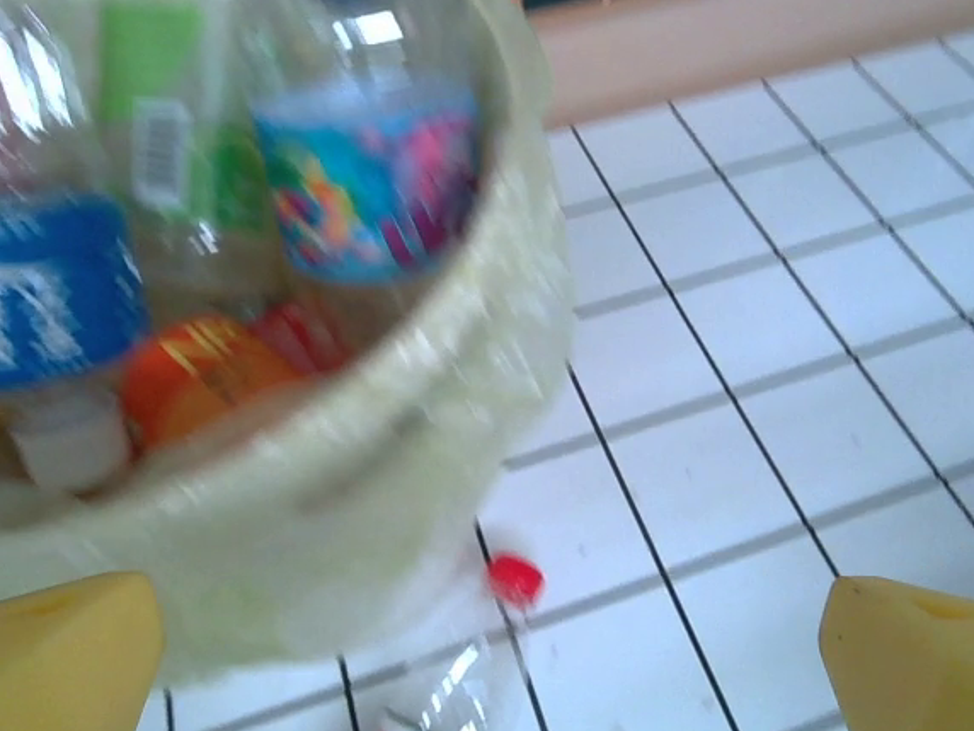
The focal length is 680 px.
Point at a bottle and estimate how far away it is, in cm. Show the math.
Pixel: (365, 106)
Endpoints: (267, 168), (477, 147)
Apparent size = √((477 − 267)² + (168 − 147)²) = 211 px
Actual size ≈ 6.5 cm
Distance from the camera = focal length × actual size ÷ apparent size = 680 × 6.5 ÷ 211 = 20.9 cm
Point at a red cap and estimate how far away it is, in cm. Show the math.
Pixel: (515, 578)
Endpoints: (489, 567), (539, 592)
Apparent size = √((539 − 489)² + (592 − 567)²) = 56 px
Actual size ≈ 3.1 cm
Distance from the camera = focal length × actual size ÷ apparent size = 680 × 3.1 ÷ 56 = 37.6 cm
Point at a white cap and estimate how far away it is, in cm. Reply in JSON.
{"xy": [72, 443], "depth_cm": 21.0}
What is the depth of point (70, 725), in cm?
7.6
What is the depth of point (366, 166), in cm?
19.3
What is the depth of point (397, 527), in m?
0.18
